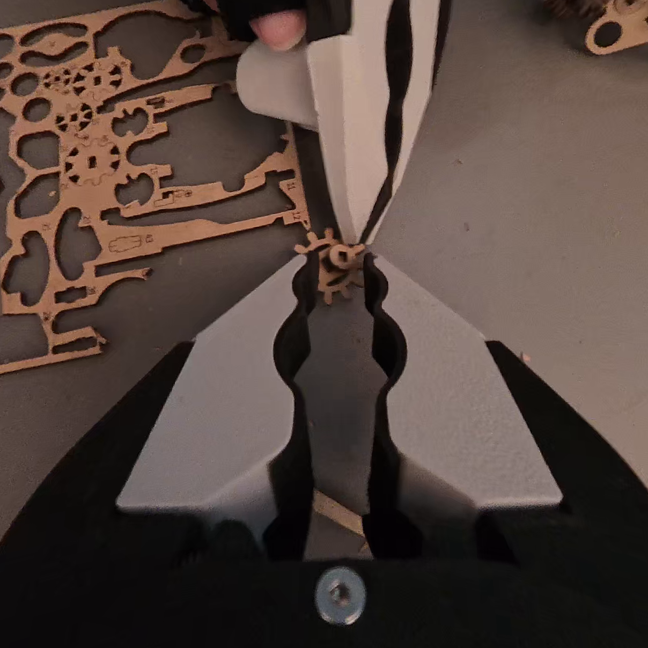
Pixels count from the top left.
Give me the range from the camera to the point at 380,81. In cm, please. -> Depth: 12.9 centimetres.
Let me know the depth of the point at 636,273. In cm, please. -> Its depth is about 15.6 centimetres.
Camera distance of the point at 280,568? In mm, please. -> 55 millimetres.
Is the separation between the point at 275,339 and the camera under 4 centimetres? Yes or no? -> No
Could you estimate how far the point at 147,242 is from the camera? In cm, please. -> 17.3 centimetres or so.
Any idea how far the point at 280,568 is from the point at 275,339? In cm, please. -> Somewhere around 4.9 centimetres.
